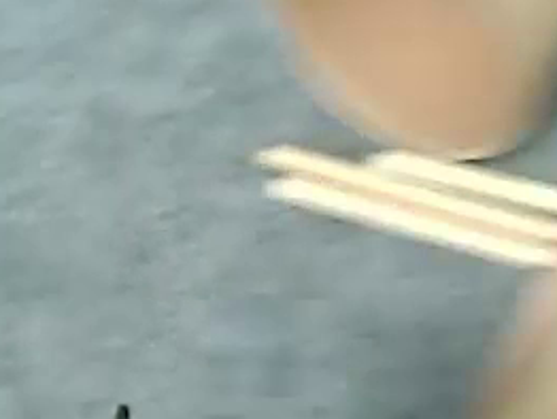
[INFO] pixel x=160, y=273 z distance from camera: 237 mm
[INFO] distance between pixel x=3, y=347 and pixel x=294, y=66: 104 mm
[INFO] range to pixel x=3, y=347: 236 mm
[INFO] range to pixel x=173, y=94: 254 mm
